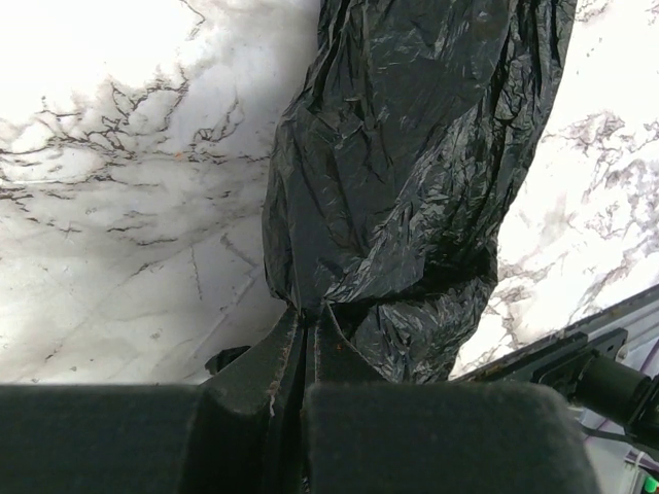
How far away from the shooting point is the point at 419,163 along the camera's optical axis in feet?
0.576

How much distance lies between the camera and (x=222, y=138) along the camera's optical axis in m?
0.206

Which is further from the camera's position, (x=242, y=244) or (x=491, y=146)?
(x=242, y=244)

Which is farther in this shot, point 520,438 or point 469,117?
point 469,117

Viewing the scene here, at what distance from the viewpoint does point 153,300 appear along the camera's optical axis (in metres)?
0.209

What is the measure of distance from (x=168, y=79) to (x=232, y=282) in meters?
0.100

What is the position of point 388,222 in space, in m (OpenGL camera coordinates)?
(0.022, 0.009, -0.168)

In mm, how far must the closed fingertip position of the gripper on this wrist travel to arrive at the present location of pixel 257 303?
98

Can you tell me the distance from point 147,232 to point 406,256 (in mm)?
114

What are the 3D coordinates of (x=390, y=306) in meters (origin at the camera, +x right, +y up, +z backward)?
(0.025, -0.024, -0.179)

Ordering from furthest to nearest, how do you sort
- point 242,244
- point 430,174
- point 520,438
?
point 242,244, point 430,174, point 520,438

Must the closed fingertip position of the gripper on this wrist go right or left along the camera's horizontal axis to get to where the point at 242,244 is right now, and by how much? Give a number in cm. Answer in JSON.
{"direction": "left", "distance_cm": 3.8}

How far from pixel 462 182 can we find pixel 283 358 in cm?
13.7

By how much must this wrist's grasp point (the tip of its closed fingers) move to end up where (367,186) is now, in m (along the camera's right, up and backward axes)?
(0.020, 0.042, -0.012)

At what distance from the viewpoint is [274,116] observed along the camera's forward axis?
0.217 meters

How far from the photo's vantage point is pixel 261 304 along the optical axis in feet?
0.797

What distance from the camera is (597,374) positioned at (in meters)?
0.482

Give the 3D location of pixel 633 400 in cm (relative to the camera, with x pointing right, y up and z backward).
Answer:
(31.0, -15.7, -44.6)

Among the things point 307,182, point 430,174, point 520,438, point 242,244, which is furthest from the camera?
point 242,244

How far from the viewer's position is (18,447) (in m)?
0.031

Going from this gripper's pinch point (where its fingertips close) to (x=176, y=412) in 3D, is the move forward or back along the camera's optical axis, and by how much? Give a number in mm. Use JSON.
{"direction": "back", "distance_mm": 116}

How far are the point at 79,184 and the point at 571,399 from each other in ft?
1.751

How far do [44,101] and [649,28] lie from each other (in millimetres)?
475

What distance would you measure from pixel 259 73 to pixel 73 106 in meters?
0.080

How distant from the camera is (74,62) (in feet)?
0.545

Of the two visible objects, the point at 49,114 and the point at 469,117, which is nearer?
the point at 49,114

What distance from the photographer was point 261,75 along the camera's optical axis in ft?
0.682
